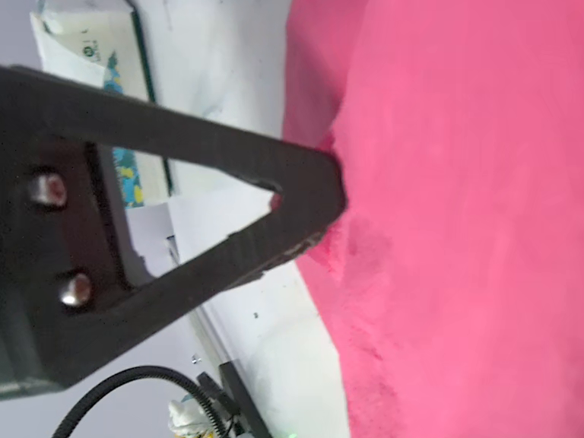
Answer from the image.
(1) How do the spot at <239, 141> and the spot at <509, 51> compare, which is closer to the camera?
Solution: spot at <509, 51>
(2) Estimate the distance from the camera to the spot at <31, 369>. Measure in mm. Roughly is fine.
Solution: 124
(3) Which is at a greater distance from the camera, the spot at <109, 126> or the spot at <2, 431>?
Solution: spot at <2, 431>
